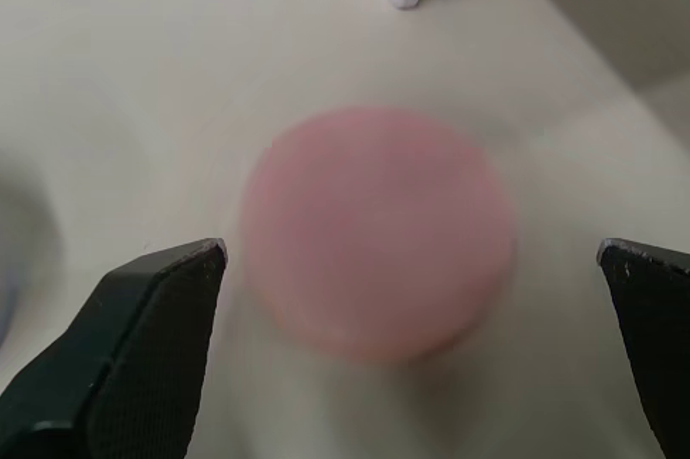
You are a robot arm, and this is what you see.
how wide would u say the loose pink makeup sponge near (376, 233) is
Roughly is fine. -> Around 5 centimeters.
